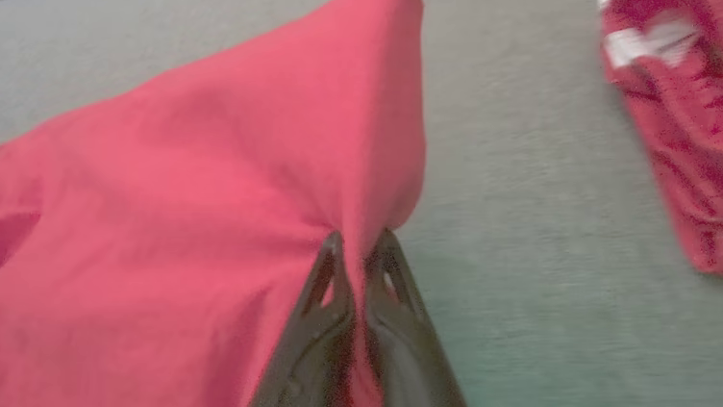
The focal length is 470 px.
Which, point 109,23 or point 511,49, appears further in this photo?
point 109,23

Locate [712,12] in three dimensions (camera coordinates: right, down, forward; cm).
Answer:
(13.3, -7.3, 17.8)

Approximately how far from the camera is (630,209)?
188 mm

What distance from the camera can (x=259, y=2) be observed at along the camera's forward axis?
0.295m

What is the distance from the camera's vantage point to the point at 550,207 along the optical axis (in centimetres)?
19.1

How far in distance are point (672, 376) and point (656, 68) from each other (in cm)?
11.7

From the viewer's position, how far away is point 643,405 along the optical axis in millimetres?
154

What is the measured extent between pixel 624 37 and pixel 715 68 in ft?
0.122

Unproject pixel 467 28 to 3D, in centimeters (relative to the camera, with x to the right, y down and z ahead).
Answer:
(5.6, -9.3, 25.3)

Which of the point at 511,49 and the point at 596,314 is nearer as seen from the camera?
the point at 596,314

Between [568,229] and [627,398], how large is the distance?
6.3 centimetres

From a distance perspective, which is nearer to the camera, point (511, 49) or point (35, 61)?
point (511, 49)

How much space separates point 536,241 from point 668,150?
0.207 ft

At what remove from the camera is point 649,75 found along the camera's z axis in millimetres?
194

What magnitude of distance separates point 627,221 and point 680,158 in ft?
0.100

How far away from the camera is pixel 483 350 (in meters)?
0.168

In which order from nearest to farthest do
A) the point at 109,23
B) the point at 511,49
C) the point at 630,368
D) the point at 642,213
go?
the point at 630,368 → the point at 642,213 → the point at 511,49 → the point at 109,23

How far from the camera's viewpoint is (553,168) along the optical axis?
0.657 feet

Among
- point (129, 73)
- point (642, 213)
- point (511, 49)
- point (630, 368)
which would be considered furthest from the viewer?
point (129, 73)

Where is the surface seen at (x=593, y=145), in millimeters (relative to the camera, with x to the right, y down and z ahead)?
(100, -25, 204)

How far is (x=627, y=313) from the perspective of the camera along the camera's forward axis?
168mm

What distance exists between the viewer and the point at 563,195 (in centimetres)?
19.4

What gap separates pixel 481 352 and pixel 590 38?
170mm
